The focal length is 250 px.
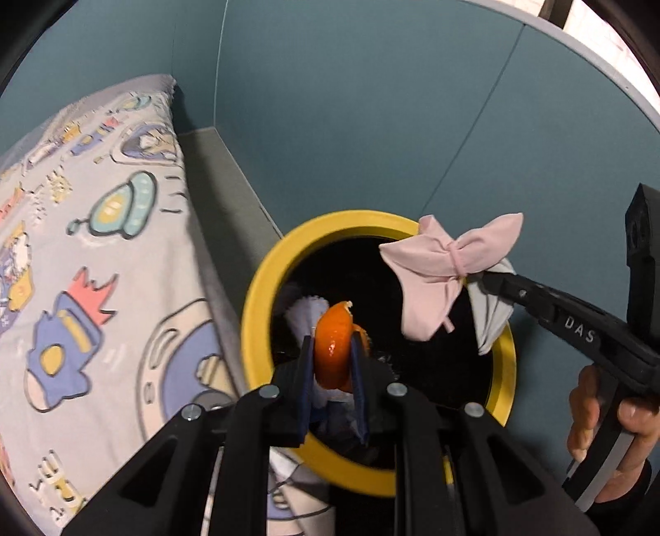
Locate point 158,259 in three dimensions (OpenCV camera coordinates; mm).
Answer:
(-202, -24, 248)

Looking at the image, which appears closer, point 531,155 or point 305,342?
point 305,342

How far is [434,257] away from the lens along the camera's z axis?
0.599ft

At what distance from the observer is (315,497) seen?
0.16m

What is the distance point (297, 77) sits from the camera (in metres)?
0.51

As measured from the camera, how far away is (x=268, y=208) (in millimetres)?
958

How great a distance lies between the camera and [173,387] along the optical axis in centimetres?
18.2

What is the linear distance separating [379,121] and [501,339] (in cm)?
40.0

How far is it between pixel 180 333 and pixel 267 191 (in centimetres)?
80.8

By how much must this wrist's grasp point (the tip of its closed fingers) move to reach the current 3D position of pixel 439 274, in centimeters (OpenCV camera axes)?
(8.5, -3.9, 5.4)

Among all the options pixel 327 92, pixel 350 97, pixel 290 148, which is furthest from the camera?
pixel 290 148

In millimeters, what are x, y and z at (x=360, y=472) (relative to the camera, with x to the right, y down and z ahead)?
(20, 127, 131)

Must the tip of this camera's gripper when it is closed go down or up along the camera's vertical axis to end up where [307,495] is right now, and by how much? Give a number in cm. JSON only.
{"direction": "down", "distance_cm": 15.1}

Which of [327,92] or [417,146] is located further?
[327,92]

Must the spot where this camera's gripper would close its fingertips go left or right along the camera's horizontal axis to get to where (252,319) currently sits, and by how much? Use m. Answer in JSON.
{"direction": "left", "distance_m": 0.055}

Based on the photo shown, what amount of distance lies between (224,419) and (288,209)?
0.81 m

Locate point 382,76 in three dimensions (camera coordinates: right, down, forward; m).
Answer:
(0.092, -0.360, 0.334)

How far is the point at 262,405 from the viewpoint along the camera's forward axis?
0.07 metres

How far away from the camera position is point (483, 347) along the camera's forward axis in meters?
0.16

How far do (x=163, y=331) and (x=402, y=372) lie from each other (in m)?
0.33

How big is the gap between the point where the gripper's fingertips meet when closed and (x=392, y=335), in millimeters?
282

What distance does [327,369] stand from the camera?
0.369 feet

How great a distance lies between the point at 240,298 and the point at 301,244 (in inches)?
24.35

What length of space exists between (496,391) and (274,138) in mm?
853

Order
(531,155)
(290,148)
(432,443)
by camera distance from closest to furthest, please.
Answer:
(432,443) < (531,155) < (290,148)

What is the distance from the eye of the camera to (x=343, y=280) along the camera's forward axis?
1.044 ft
